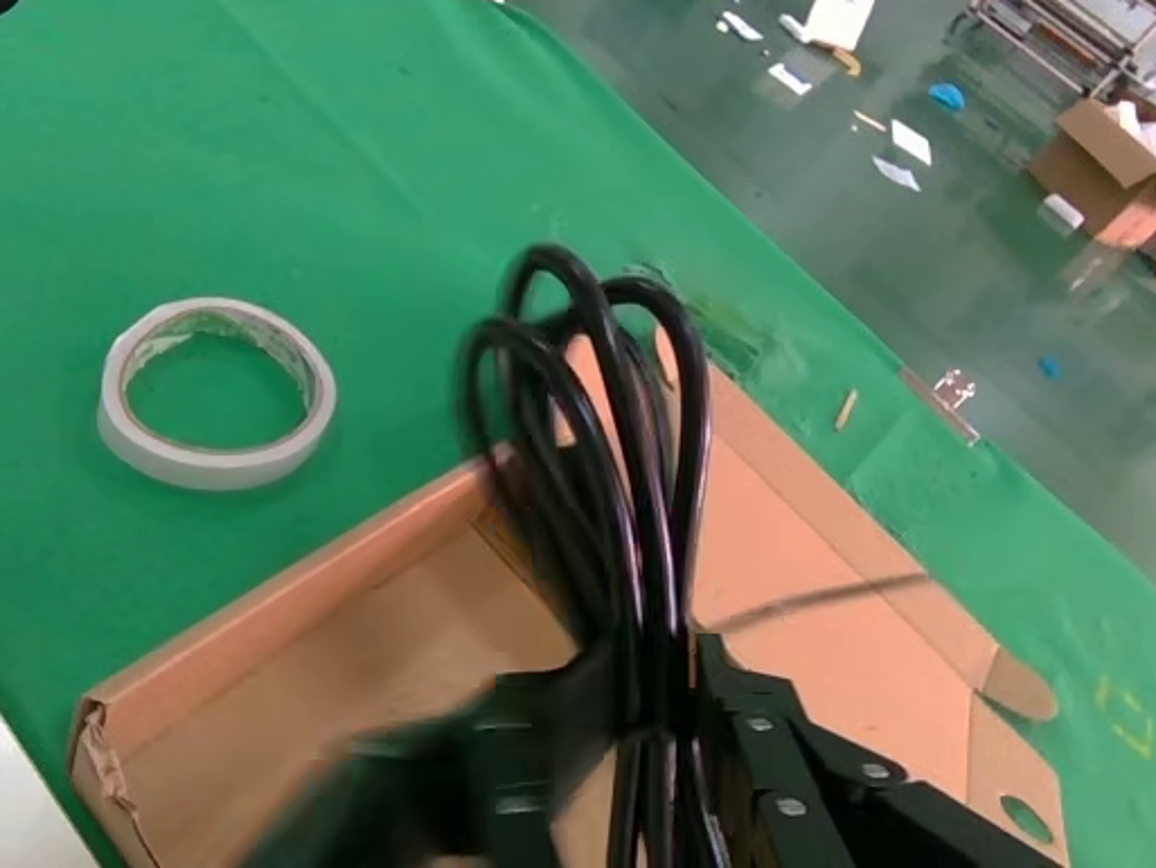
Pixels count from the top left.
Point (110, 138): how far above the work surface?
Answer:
around 0.0 centimeters
